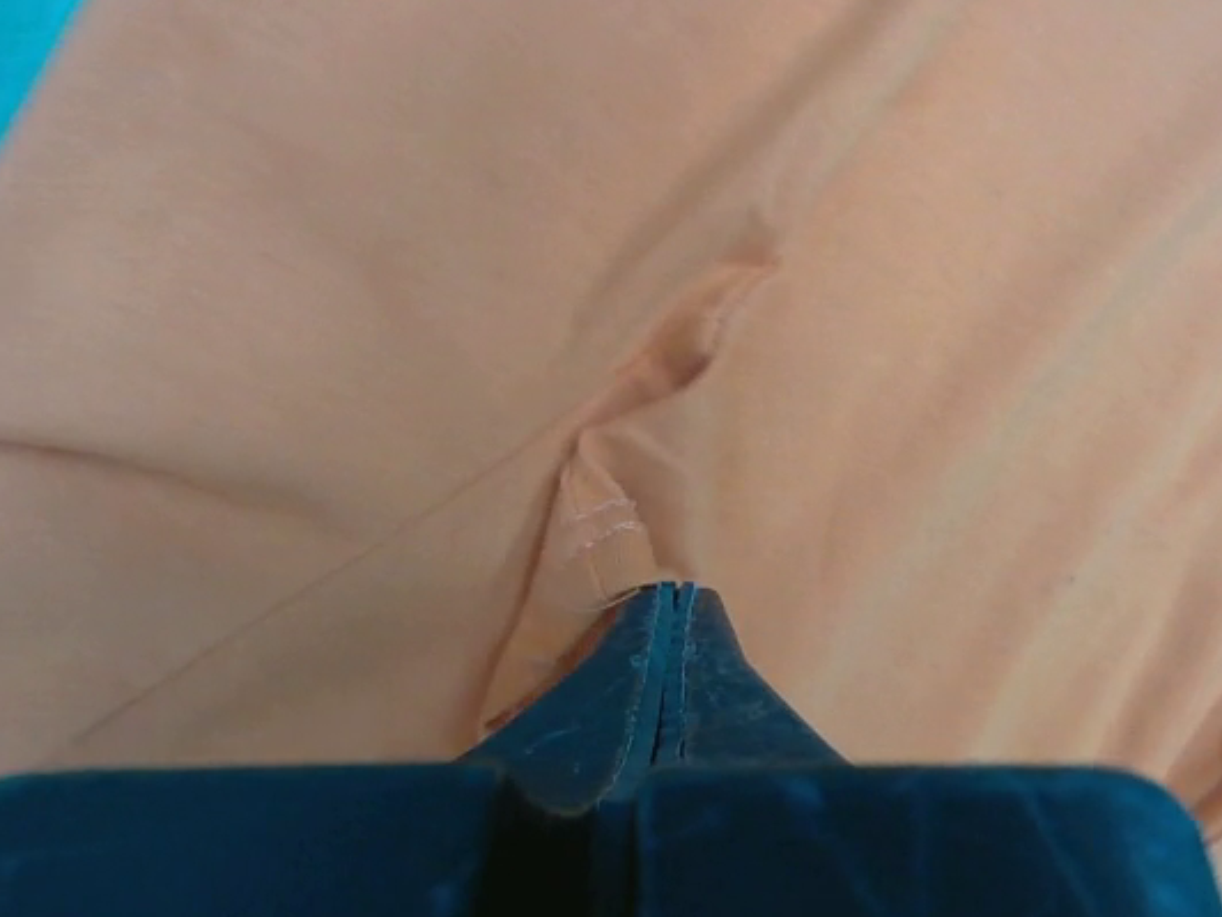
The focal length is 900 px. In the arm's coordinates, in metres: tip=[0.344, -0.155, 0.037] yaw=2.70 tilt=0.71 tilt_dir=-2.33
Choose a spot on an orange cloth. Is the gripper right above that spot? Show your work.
Orange cloth: pixel (605, 527)
Spot straight below the gripper: (655, 569)
Offset right in the image ≈ -0.010 m
Offset up in the image ≈ 0.009 m
Image right, in the arm's axes = (cos(yaw), sin(yaw)) = (cos(2.70), sin(2.70)) = (-0.904, 0.427)
Image up, in the arm's axes = (-sin(yaw), cos(yaw)) = (-0.427, -0.904)
Move = offset right × image right + offset up × image up = -0.010 × (-0.904, 0.427) + 0.009 × (-0.427, -0.904) = (0.005, -0.012) m
Goal = tip + move = (0.344, -0.155) + (0.005, -0.012) = (0.349, -0.167) m
Length of the move = √(0.005² + (-0.012)²) = 0.013 m
Lined up (within 0.02 m)? 0.013 < 0.02, so yes
